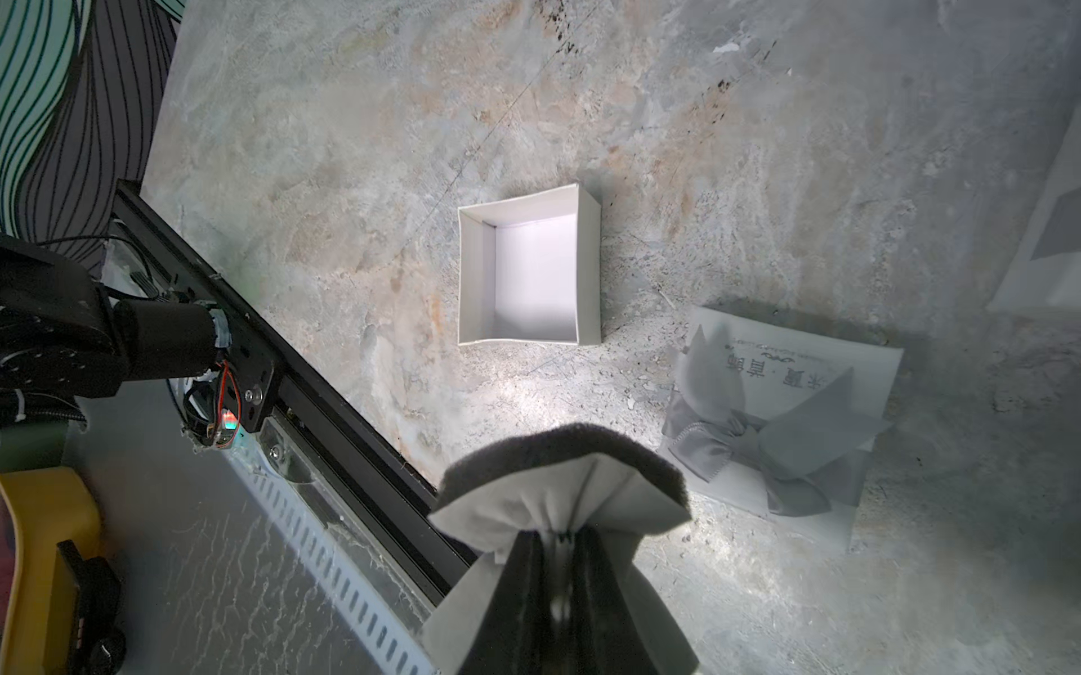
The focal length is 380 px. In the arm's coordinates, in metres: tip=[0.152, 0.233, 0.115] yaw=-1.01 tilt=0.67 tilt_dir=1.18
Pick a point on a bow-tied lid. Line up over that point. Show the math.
Bow-tied lid: pixel (777, 409)
Where the gripper would land: (642, 453)
Offset right in the image ≈ 0.058 m
Offset up in the image ≈ 0.027 m
Image right, in the arm's axes = (cos(yaw), sin(yaw)) = (cos(-1.01), sin(-1.01)) = (0.532, -0.847)
Image up, in the arm's axes = (-sin(yaw), cos(yaw)) = (0.847, 0.532)
Move = offset right * image right + offset up * image up = 0.058 * (0.532, -0.847) + 0.027 * (0.847, 0.532) = (0.054, -0.035) m
Goal = tip + move = (0.152, 0.233) + (0.054, -0.035) = (0.206, 0.198) m
Distance to move = sqrt(0.054^2 + (-0.035)^2) = 0.064 m
Lined up before the move (within 0.02 m)? 0.064 >= 0.02, so no
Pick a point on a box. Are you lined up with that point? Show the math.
Box: pixel (477, 274)
Where the gripper would land: (642, 453)
Offset right in the image ≈ -0.095 m
Offset up in the image ≈ 0.093 m
Image right, in the arm's axes = (cos(yaw), sin(yaw)) = (cos(-1.01), sin(-1.01)) = (0.532, -0.847)
Image up, in the arm's axes = (-sin(yaw), cos(yaw)) = (0.847, 0.532)
Move = offset right * image right + offset up * image up = -0.095 * (0.532, -0.847) + 0.093 * (0.847, 0.532) = (0.028, 0.130) m
Goal = tip + move = (0.152, 0.233) + (0.028, 0.130) = (0.180, 0.363) m
Distance to move = sqrt(0.028^2 + 0.130^2) = 0.133 m
Lined up (within 0.02 m)? 0.133 >= 0.02, so no
